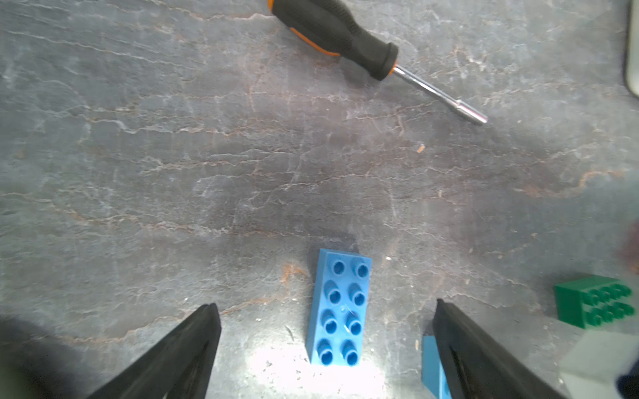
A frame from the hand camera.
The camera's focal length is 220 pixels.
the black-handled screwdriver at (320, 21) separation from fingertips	6.3in
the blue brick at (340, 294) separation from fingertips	1.6in
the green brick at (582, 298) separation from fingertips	9.9in
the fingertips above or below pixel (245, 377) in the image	above
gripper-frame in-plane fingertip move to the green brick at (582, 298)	right 8.9in, then down 3.0in
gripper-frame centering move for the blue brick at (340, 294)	right 0.4in, then down 0.9in
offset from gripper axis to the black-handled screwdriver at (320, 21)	left 0.1in, then up 4.6in
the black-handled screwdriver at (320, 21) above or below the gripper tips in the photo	above
